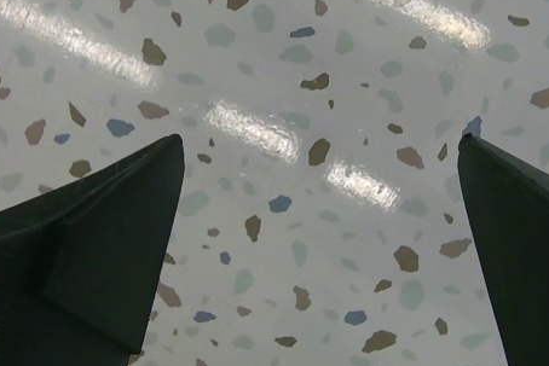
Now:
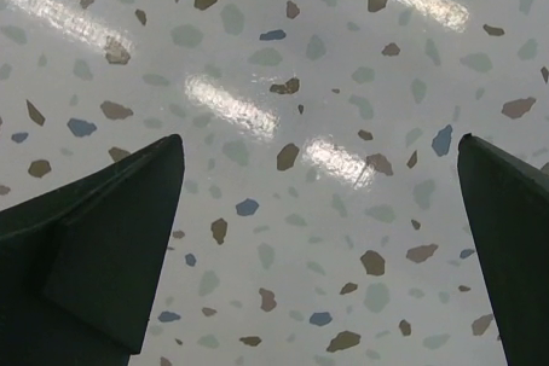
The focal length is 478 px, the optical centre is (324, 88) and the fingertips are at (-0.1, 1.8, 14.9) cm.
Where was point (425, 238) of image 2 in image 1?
[458, 232]
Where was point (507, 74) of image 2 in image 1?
[534, 64]
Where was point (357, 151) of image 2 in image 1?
[387, 145]
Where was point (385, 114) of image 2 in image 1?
[414, 107]
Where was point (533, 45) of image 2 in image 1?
out of view
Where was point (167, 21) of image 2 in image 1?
[201, 21]
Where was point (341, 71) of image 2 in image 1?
[370, 66]
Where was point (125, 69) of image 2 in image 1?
[161, 69]
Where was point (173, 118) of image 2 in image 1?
[208, 117]
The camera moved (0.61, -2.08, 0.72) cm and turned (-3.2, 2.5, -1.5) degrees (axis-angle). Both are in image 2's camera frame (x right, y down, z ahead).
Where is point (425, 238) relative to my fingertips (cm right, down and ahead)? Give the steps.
Same point in image 1: (458, 232)
Lens distortion: small
Without the rotation = (458, 232) rotated by (3.2, -2.5, 1.5) degrees = (431, 205)
Shift in y = 205 − 238 = -33 px
Pixels from centre = 205 − 88 = 117 px
Depth = (focal length × move down − pixels from centre × move ahead) ÷ shift = (478 × (-2.08) − 117 × 0.72) ÷ (-33) = (-994.24 − 84.24) ÷ (-33) = -1078.48 ÷ (-33) = 32.7 cm
Right of the camera = (x − centre x) × depth ÷ focal length = (425 − 324) × 32.7 ÷ 478 = 6.9 cm
Down from the camera = (y − centre y) × depth ÷ focal length = (238 − 88) × 32.7 ÷ 478 = 10.3 cm
From the fingertips = (right, down, depth) − fingertips = (6.9, 10.3, 32.7) − (-0.1, 1.8, 14.9) = (7.0, 8.5, 17.8) cm
If I closed now, would that point be between the fingertips? no
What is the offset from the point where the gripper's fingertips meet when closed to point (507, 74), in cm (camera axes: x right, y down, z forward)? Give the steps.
Same point in image 1: (534, 64)
Lens distortion: small
Without the rotation = (534, 64) rotated by (3.2, -2.5, 1.5) degrees = (511, 43)
Shift in y = 43 − 74 = -31 px
Pixels from centre = 43 − 88 = -45 px
Depth = (focal length × move down − pixels from centre × move ahead) ÷ shift = (478 × (-2.08) − (-45) × 0.72) ÷ (-31) = (-994.24 − (-32.4)) ÷ (-31) = -961.84 ÷ (-31) = 31.0 cm
Right of the camera = (x − centre x) × depth ÷ focal length = (507 − 324) × 31.0 ÷ 478 = 11.9 cm
Down from the camera = (y − centre y) × depth ÷ focal length = (74 − 88) × 31.0 ÷ 478 = -0.9 cm
From the fingertips = (right, down, depth) − fingertips = (11.9, -0.9, 31.0) − (-0.1, 1.8, 14.9) = (12.0, -2.7, 16.1) cm
If I closed now, would that point be between the fingertips? no
